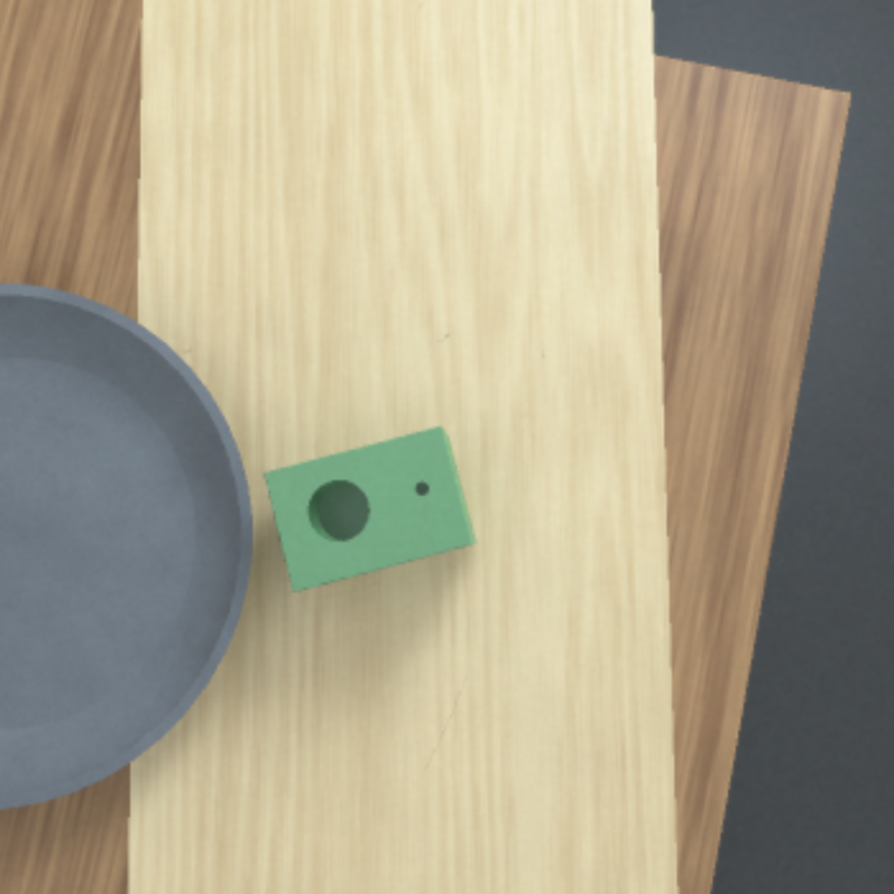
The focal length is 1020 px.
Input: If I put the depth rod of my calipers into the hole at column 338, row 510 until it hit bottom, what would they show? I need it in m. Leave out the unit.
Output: 0.021
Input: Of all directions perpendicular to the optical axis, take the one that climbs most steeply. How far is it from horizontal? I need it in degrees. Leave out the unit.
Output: 6
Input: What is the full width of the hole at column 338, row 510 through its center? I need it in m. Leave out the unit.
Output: 0.025
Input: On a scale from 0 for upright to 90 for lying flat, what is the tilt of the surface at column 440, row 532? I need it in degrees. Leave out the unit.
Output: 90
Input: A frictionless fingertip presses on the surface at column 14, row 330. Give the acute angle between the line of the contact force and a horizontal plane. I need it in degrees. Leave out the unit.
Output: 64
